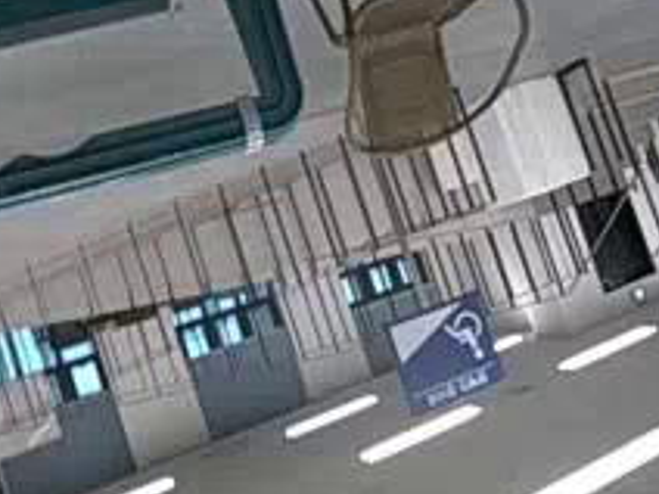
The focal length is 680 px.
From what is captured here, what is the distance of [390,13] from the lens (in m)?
1.895

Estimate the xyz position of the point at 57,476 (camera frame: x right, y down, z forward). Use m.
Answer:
(-3.128, 2.648, 7.673)

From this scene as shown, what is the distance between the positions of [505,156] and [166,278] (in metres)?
2.884

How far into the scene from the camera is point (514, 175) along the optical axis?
219.23 inches

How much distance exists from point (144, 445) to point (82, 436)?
2.342 ft

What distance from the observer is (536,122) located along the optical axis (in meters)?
5.634

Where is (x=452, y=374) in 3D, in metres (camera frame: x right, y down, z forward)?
(0.733, 0.766, 4.077)

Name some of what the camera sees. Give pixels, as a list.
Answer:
- handle (253, 32)
- crate (45, 17)

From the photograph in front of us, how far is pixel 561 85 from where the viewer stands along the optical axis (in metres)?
5.758

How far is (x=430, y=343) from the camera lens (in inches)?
160.41

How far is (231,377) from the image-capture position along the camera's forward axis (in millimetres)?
8075

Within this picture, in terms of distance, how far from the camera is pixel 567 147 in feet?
18.866

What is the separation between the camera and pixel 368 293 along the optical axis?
8244mm

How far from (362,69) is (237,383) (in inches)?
261.55
